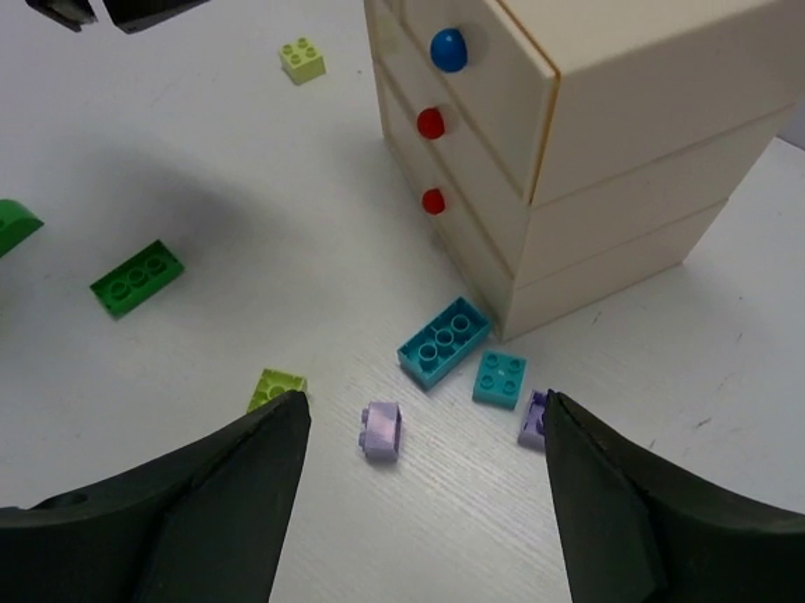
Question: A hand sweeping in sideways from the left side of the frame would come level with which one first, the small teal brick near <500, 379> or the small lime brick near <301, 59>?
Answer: the small lime brick

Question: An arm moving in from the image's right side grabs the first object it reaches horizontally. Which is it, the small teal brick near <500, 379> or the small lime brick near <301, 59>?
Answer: the small teal brick

